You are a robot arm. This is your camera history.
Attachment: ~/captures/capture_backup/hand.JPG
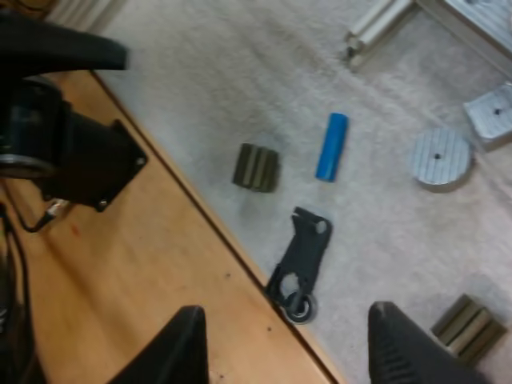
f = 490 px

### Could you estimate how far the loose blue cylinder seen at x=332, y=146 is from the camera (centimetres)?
about 46.3 centimeters

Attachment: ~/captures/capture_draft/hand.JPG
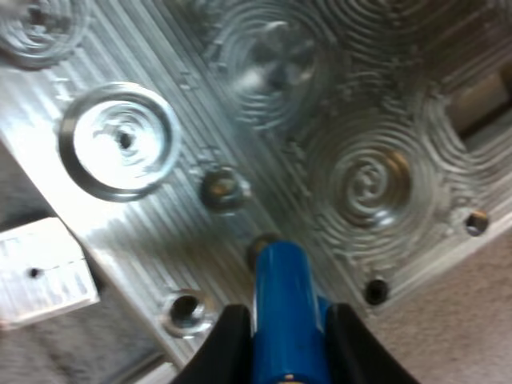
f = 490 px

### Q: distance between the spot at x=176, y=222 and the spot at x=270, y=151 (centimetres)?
about 4.2 centimeters

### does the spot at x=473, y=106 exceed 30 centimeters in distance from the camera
no

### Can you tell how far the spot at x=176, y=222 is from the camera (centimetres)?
about 17.3 centimeters

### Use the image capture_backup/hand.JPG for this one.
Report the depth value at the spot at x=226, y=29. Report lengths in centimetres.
about 56.6 centimeters

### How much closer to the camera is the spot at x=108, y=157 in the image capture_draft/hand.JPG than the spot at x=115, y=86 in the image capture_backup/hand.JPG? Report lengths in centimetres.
46.0 centimeters

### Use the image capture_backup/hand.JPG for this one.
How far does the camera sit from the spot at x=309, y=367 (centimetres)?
about 44.3 centimeters

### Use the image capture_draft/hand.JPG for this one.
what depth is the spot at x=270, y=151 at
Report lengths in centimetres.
about 17.3 centimeters

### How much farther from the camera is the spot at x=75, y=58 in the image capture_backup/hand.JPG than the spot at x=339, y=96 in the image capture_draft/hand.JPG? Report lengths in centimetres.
8.8 centimeters

